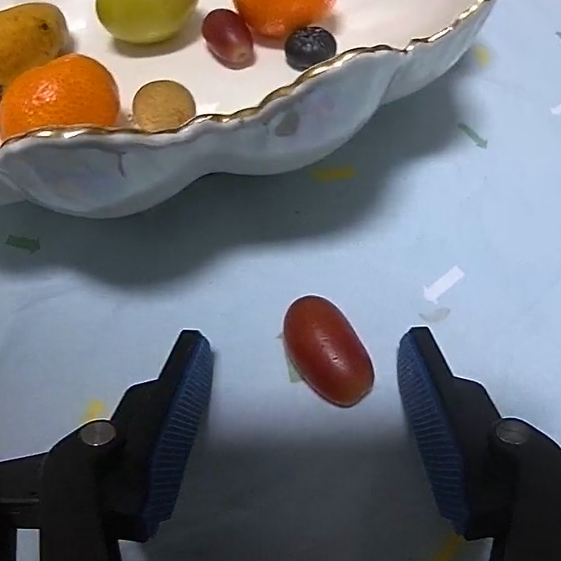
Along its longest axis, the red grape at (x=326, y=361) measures 31 mm.
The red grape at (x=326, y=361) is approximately 19 mm in width.
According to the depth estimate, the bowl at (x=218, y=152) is 106 mm from the camera.
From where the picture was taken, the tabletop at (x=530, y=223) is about 150 mm away.
